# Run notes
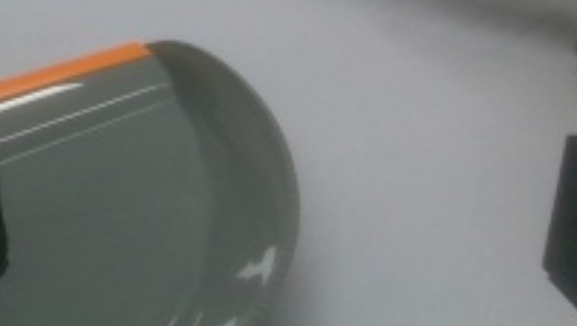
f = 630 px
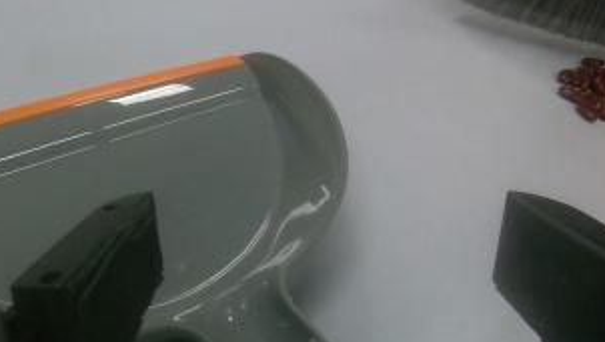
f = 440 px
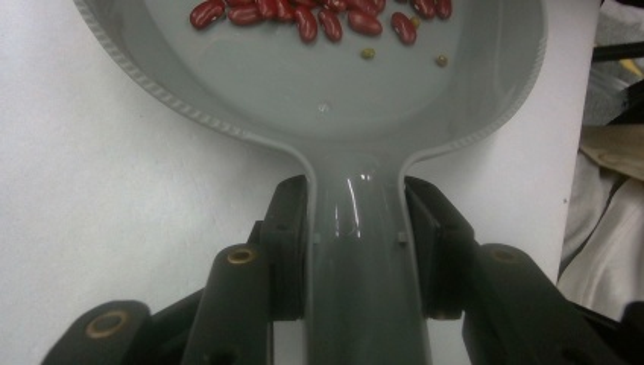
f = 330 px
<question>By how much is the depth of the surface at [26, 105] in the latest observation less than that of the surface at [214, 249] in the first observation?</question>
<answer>66 millimeters</answer>
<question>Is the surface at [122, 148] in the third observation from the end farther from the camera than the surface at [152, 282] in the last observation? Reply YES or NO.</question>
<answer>YES</answer>
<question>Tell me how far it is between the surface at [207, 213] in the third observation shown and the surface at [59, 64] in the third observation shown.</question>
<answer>about 88 millimeters</answer>
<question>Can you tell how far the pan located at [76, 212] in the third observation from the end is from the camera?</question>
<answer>about 192 millimeters</answer>
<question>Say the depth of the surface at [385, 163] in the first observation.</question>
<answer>about 236 millimeters</answer>
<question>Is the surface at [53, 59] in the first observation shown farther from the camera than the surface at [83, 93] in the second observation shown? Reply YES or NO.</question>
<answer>YES</answer>
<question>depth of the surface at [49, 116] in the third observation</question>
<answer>about 129 millimeters</answer>
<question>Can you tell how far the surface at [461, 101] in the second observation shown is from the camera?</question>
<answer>about 258 millimeters</answer>
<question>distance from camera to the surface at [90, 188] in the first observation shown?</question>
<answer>about 199 millimeters</answer>
